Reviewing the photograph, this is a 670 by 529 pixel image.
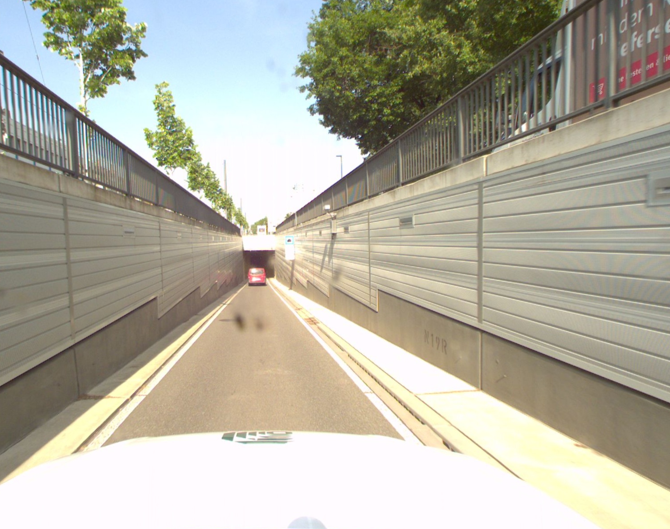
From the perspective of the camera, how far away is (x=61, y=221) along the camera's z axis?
14.6ft

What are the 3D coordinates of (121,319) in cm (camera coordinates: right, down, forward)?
(-354, 89, 656)

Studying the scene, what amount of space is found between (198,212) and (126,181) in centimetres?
1024

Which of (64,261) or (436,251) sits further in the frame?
(436,251)

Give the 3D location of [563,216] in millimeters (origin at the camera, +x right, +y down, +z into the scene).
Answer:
(1866, -403, 4160)

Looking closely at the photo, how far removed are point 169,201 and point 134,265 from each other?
4.85 metres

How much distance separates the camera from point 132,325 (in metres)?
6.93

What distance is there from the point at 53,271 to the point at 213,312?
11.4 metres

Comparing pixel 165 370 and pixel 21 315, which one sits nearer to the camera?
pixel 21 315

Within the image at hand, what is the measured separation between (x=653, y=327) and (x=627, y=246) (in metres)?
0.58

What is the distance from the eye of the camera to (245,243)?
63.5 meters

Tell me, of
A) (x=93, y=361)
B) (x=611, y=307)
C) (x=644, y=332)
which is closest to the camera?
(x=644, y=332)

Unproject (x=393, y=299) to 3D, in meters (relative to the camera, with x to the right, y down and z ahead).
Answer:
(1.01, 0.69, 8.85)

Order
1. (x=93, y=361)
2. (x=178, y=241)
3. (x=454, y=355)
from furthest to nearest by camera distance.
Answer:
1. (x=178, y=241)
2. (x=454, y=355)
3. (x=93, y=361)

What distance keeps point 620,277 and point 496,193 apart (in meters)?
1.78

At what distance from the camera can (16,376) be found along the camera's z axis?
3.35 meters

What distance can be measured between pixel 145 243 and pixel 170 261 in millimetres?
2448

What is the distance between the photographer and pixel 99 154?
6.37 metres

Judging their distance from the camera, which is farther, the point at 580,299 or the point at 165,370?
the point at 165,370

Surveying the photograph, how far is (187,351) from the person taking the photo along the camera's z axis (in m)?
7.92

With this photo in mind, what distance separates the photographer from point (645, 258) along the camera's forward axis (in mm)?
3398

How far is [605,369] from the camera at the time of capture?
3.77 m

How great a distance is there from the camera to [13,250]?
11.3ft
